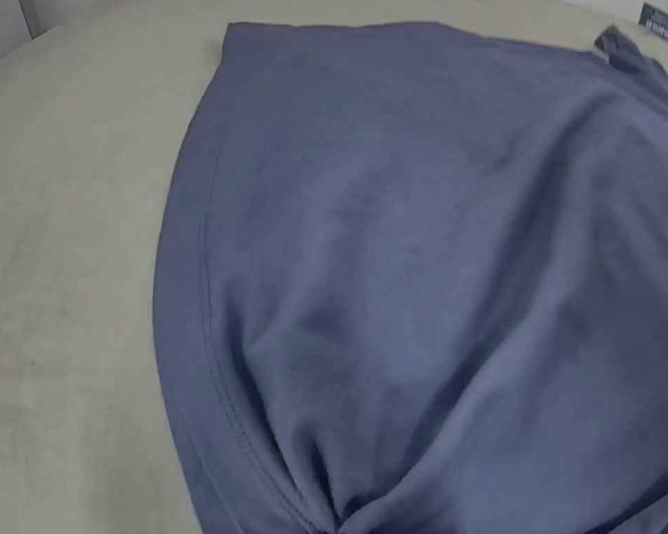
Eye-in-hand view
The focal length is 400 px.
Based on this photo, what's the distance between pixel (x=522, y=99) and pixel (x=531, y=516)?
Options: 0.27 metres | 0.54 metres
0.27 metres

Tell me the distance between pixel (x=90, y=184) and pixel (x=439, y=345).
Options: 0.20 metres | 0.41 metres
0.20 metres

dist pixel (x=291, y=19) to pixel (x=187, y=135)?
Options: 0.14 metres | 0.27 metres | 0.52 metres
0.27 metres

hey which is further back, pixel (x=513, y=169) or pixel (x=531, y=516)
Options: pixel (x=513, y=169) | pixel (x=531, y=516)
pixel (x=513, y=169)

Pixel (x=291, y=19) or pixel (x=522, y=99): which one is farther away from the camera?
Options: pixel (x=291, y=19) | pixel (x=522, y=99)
pixel (x=291, y=19)

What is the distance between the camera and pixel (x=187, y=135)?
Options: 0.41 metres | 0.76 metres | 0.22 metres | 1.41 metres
0.22 metres

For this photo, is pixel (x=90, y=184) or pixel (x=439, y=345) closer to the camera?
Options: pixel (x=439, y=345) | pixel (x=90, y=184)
pixel (x=439, y=345)

